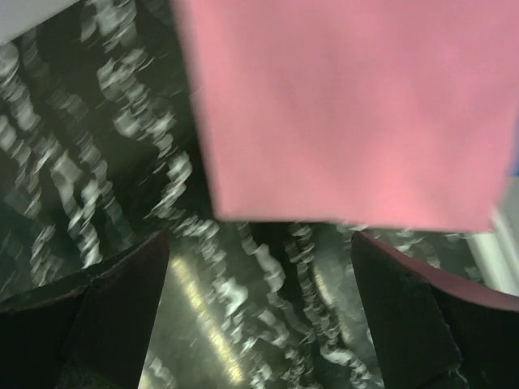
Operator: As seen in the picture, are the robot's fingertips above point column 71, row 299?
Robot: Yes.
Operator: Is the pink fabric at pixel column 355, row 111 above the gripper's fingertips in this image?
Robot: Yes.
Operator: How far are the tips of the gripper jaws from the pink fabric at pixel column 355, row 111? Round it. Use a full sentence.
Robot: The distance from the fingertips to the pink fabric at pixel column 355, row 111 is 13 cm.
